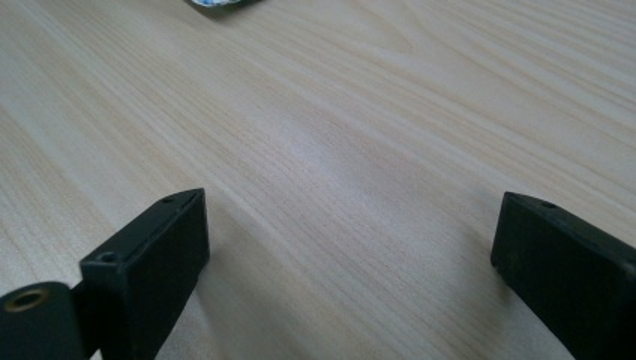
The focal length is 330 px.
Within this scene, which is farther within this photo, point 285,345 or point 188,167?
point 188,167

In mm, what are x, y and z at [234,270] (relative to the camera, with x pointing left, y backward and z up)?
(25, -99, -28)

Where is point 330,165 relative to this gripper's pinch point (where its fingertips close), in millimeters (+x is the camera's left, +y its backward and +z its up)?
(4, -4, 11)

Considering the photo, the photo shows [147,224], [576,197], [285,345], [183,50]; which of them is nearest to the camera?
[147,224]

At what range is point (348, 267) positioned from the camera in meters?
0.099

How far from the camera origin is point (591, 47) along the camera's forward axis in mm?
144

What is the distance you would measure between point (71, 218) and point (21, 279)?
0.021 metres

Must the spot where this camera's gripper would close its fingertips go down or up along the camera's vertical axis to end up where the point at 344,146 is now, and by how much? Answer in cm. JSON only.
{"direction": "up", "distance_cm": 1.9}

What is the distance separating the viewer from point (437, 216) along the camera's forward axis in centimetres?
10.7

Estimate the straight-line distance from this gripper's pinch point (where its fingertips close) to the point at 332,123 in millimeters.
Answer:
31

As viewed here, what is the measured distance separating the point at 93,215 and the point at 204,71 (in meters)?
0.070

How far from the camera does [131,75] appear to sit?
137 millimetres

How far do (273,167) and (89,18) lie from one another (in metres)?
0.125

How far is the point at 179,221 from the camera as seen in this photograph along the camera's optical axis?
2.61 inches

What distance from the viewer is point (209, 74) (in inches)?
5.39

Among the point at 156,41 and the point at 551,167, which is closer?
the point at 551,167

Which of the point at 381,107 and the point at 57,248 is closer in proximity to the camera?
the point at 57,248

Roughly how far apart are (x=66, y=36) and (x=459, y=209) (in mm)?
184

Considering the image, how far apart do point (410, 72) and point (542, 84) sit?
0.054m

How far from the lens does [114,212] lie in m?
0.108

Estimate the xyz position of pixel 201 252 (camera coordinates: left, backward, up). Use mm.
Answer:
(33, -94, -21)

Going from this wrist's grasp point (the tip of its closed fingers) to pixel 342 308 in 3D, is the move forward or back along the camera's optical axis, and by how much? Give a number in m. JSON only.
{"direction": "back", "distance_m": 0.019}

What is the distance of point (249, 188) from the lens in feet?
0.366

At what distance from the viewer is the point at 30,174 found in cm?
11.5

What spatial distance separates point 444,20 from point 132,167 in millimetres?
149

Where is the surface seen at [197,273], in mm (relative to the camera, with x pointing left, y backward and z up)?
(32, -87, -25)

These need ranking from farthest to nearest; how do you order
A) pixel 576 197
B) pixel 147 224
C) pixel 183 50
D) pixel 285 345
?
pixel 183 50 > pixel 576 197 > pixel 285 345 > pixel 147 224
